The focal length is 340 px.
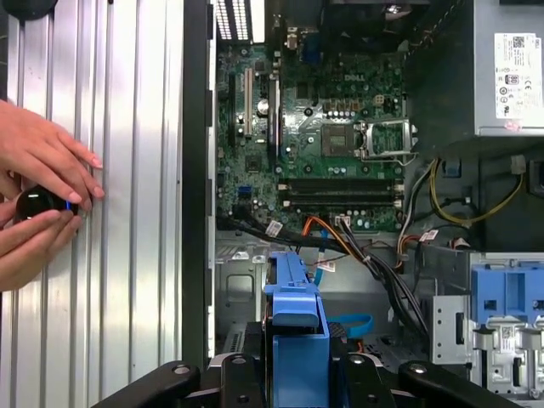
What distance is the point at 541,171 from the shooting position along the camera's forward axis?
0.31 meters

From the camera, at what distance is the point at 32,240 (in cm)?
39.2

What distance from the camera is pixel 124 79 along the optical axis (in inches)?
18.08

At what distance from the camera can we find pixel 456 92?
33.2 centimetres

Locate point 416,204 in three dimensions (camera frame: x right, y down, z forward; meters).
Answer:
(0.196, -0.005, 0.448)

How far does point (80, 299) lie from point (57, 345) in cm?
6.9

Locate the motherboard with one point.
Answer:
(323, 144)

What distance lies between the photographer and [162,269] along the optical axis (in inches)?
17.90

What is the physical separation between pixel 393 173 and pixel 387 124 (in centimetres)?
6.5

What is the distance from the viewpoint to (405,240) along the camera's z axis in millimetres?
420

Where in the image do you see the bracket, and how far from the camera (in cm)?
[297, 341], 12.7 cm

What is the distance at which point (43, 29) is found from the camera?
1.504 feet

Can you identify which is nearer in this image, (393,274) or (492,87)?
(492,87)

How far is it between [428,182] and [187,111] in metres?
0.33

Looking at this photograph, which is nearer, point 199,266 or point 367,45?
point 199,266

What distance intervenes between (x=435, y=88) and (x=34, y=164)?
1.537ft

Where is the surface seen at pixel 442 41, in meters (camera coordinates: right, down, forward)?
(0.184, -0.178, 0.356)

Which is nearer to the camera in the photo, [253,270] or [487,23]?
[487,23]

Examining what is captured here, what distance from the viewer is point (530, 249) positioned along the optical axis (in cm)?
35.4
